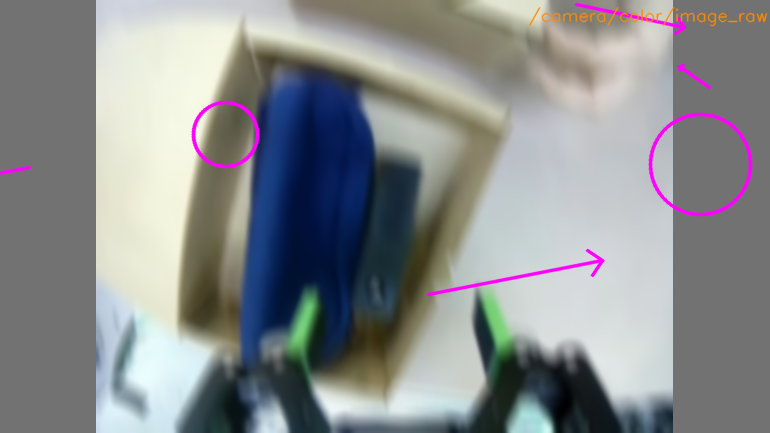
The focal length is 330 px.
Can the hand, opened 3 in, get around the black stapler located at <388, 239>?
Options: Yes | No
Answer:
Yes
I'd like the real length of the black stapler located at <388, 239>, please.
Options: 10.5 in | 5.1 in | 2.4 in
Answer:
5.1 in
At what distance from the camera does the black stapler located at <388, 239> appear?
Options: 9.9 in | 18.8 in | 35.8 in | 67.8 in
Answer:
9.9 in
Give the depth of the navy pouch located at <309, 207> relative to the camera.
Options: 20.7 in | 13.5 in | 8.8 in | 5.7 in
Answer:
8.8 in
